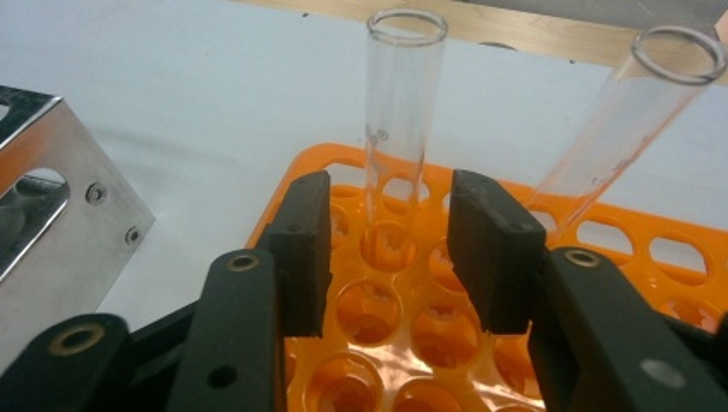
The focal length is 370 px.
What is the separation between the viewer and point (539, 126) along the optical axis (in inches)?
8.79

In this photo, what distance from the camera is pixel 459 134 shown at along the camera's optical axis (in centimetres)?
21.8

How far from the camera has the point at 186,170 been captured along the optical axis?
0.199 metres

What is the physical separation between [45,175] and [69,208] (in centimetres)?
1.4

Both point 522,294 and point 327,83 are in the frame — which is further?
point 327,83

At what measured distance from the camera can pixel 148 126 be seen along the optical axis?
0.718 ft

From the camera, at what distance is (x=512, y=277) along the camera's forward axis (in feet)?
0.247

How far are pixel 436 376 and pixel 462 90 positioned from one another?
0.631ft

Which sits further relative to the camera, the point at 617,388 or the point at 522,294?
the point at 522,294

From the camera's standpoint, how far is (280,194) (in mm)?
120

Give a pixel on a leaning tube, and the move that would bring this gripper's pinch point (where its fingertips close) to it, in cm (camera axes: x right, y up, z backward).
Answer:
(627, 121), offset (4.4, 2.4, 3.8)

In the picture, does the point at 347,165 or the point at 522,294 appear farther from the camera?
the point at 347,165

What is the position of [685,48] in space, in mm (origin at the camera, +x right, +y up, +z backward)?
(59, 29, -68)

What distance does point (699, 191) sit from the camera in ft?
0.644

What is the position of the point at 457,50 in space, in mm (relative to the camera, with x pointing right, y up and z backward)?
(68, 111, -267)

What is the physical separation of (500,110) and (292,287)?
199mm

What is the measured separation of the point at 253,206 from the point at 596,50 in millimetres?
305

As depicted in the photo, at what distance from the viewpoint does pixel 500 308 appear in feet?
0.255
